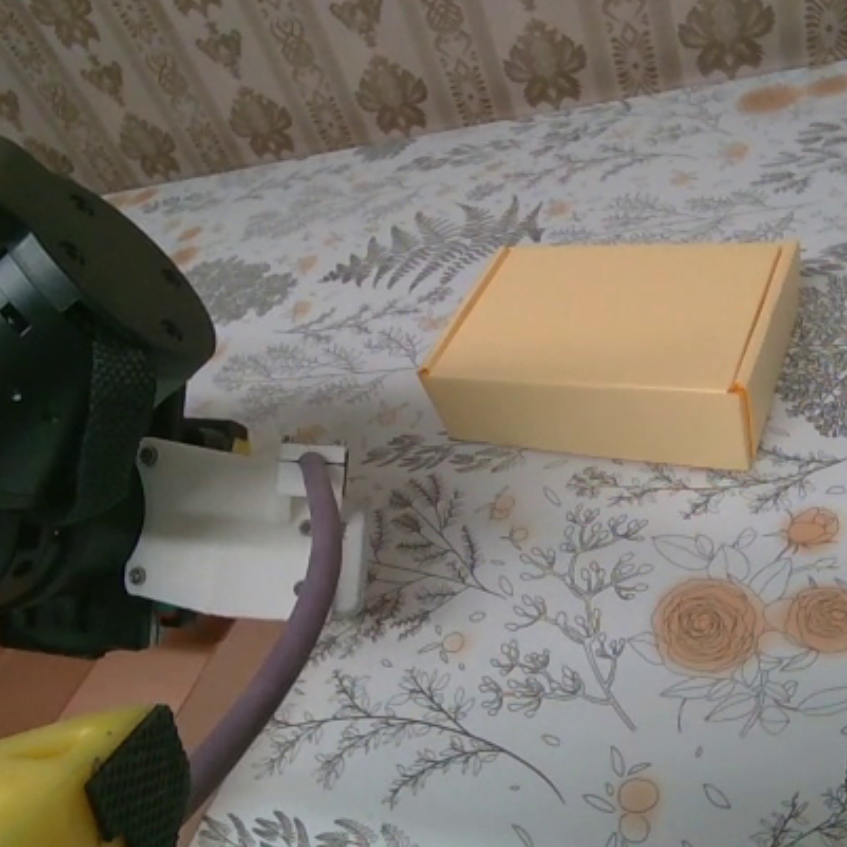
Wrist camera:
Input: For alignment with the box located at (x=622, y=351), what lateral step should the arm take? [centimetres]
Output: 4.9 centimetres right, more or less.
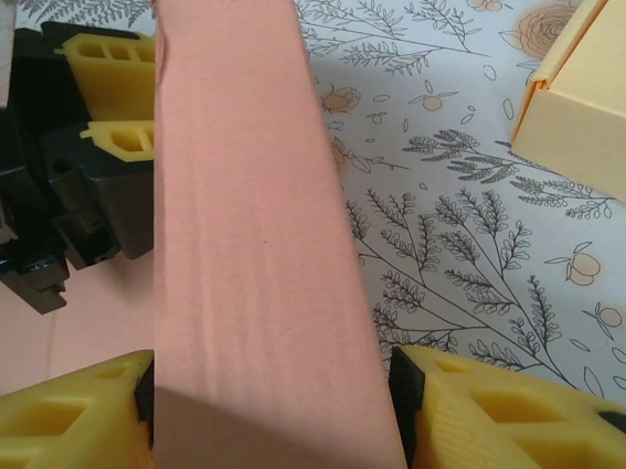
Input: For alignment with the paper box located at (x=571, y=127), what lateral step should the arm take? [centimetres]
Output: 11.2 centimetres right, more or less.
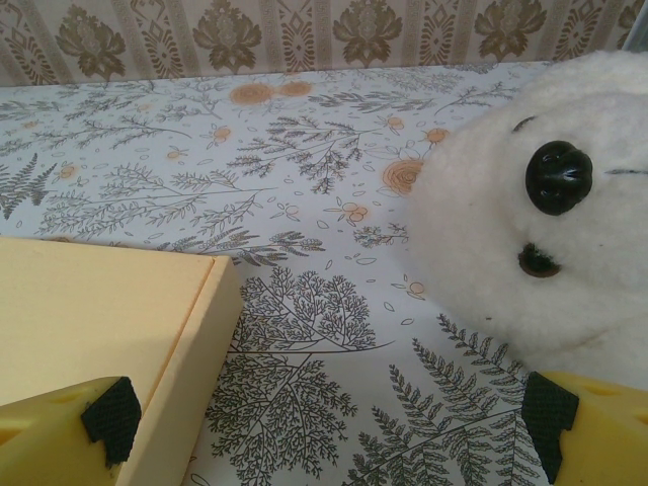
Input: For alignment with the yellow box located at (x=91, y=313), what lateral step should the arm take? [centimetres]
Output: 9.5 centimetres left, more or less.
